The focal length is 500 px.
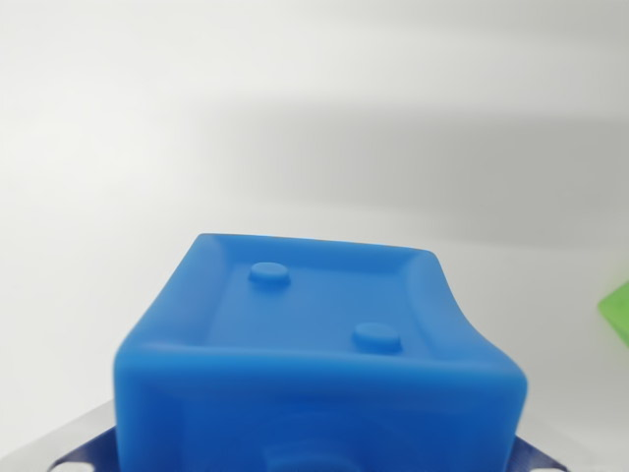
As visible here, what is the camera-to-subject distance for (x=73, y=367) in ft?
0.897

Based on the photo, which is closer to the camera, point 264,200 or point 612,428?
point 264,200

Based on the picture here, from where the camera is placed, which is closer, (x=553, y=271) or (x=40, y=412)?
(x=553, y=271)

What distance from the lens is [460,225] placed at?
0.250m

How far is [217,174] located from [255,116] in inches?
1.33

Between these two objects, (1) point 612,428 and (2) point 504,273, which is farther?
(1) point 612,428

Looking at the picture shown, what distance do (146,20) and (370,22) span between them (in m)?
0.100

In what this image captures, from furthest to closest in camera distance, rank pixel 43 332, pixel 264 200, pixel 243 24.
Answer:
1. pixel 43 332
2. pixel 264 200
3. pixel 243 24

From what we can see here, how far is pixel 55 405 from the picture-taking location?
280 mm

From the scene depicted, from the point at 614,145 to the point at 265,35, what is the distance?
0.563ft

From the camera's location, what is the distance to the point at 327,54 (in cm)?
22.8

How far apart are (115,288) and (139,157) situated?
0.231 feet

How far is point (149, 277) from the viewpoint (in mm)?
259

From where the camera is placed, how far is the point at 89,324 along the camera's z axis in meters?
0.267

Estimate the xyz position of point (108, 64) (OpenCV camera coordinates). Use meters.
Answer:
(-0.098, -0.079, 0.230)

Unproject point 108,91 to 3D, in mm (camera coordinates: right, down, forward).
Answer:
(-100, -68, 233)

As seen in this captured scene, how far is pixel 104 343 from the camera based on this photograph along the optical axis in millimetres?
269

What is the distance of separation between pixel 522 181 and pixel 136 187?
0.189 m

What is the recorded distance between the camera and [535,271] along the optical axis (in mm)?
257

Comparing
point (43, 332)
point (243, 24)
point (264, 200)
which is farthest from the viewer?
point (43, 332)

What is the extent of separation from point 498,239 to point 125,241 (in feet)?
0.619

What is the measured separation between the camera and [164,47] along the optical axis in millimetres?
228

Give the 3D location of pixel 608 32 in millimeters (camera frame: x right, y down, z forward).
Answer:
(128, -92, 225)
